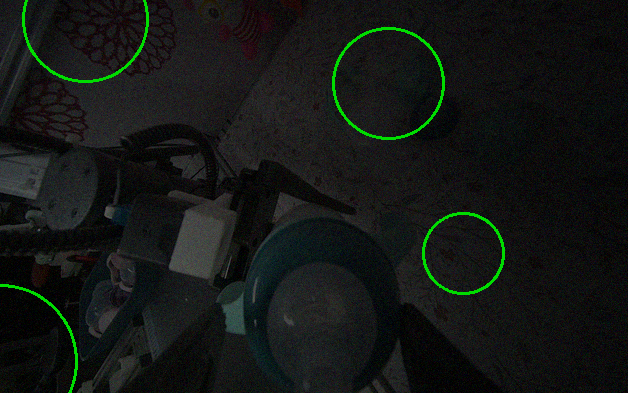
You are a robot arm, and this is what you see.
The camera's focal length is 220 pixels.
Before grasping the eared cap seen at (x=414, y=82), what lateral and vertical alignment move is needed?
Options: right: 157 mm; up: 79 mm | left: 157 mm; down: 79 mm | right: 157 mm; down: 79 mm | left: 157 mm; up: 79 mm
right: 157 mm; up: 79 mm

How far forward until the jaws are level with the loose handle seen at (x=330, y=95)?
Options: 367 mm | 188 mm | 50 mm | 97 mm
367 mm

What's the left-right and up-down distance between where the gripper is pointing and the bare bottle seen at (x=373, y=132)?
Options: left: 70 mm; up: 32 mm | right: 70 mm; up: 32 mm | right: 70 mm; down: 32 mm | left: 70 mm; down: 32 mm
right: 70 mm; up: 32 mm

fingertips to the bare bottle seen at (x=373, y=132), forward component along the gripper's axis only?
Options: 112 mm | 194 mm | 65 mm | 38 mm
194 mm

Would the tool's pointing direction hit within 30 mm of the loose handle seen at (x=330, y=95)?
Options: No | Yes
No

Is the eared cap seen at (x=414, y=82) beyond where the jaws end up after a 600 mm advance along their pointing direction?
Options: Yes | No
No

